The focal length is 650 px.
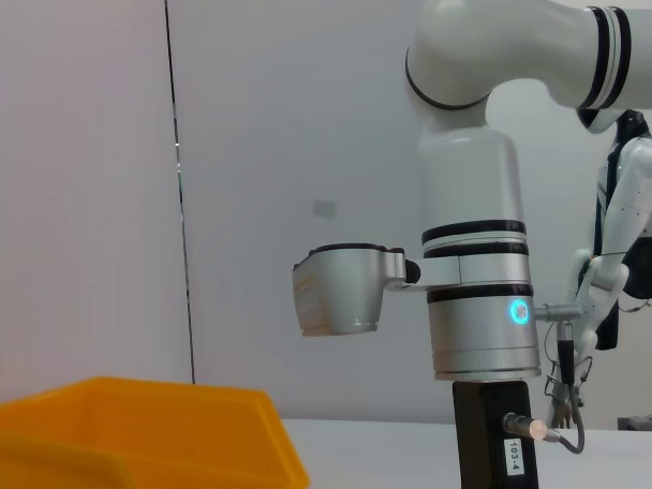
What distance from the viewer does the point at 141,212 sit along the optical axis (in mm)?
785

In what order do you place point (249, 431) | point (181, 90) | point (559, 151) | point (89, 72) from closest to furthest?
point (249, 431)
point (89, 72)
point (181, 90)
point (559, 151)

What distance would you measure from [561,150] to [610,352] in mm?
702

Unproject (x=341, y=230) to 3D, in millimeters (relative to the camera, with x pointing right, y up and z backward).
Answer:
(19, 18, -808)

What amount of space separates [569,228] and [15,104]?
1.937 m

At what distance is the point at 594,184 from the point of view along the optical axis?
85.44 inches

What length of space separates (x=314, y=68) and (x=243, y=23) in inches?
4.48

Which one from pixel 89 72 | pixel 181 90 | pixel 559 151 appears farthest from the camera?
pixel 559 151

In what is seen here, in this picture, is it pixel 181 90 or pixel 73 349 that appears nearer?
pixel 73 349

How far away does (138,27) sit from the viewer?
2.667 feet

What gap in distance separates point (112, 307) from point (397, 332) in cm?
33.0

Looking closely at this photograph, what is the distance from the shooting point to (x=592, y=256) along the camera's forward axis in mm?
1932

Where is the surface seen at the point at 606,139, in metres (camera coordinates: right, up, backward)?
(0.914, 0.341, -2.154)

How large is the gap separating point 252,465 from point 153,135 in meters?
0.488

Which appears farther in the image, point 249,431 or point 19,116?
point 19,116

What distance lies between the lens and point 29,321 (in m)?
0.602

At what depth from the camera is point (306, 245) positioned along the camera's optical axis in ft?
2.695

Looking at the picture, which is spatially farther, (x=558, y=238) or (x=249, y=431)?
(x=558, y=238)

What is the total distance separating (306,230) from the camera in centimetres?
82.2

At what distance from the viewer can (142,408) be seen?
0.526 metres

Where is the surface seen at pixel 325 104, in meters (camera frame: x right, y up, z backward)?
(-0.001, 0.174, -0.812)

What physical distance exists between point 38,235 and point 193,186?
27.4 centimetres

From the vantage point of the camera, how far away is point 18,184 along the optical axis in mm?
602
